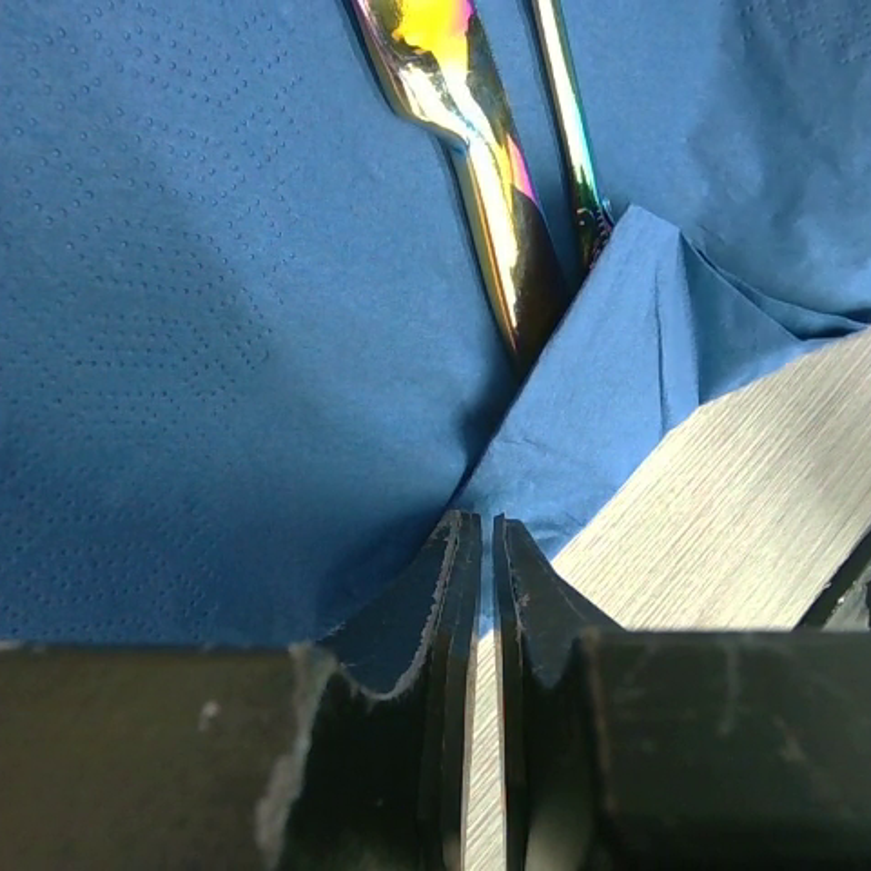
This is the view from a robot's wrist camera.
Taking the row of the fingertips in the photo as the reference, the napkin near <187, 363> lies above it.
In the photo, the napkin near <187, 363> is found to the left of the gripper.
